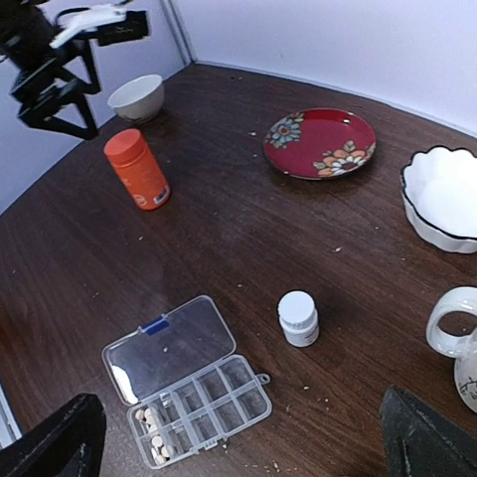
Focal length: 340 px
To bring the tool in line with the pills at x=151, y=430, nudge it left.
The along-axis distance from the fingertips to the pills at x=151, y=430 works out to 12cm.
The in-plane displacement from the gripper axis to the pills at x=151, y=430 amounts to 8cm left and 19cm down.
